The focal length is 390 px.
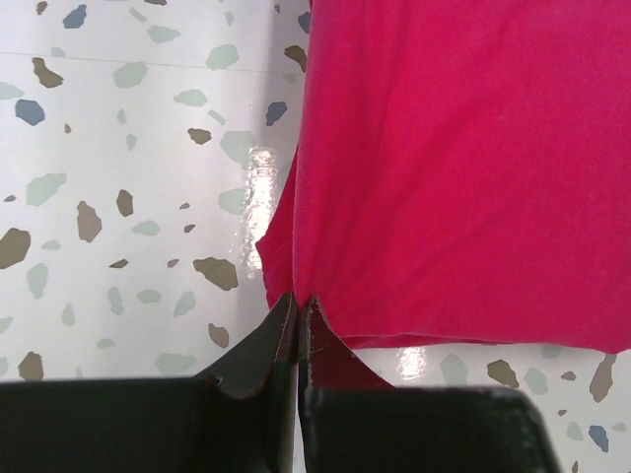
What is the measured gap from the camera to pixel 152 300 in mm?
194

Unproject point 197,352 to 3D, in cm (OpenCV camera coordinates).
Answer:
(-6.3, 5.7, 19.4)

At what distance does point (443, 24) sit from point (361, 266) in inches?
5.41

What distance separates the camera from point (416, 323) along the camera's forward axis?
19.1 cm

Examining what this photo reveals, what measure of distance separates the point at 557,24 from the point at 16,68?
11.55 inches

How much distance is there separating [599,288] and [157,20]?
0.28 metres

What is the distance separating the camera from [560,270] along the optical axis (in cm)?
20.6

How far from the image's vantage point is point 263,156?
207mm

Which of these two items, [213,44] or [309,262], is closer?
[309,262]

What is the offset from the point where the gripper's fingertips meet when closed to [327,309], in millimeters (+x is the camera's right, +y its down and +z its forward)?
(11, 9, 33)

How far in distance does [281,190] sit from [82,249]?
0.10 metres

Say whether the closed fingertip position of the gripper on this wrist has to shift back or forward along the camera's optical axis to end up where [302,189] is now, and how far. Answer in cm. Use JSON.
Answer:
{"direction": "forward", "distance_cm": 2.0}

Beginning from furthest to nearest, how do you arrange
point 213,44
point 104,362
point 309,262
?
point 213,44 → point 104,362 → point 309,262

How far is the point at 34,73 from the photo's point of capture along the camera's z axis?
0.653 feet

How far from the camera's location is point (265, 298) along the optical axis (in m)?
0.20

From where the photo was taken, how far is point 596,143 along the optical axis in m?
0.21

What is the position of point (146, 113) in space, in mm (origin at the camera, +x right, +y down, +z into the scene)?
(-93, -67, 203)

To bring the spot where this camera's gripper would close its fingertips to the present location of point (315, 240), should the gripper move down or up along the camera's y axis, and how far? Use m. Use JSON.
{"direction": "up", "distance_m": 0.024}

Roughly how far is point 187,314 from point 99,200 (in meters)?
0.07

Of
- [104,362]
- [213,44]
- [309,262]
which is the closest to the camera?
[309,262]

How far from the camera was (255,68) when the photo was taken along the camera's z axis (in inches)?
8.32

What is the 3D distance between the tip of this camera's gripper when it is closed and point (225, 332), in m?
0.07

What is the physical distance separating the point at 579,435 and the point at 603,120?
17.6cm

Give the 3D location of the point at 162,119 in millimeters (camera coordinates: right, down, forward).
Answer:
(-85, -64, 203)

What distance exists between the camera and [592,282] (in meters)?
0.21

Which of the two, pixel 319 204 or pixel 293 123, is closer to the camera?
pixel 319 204
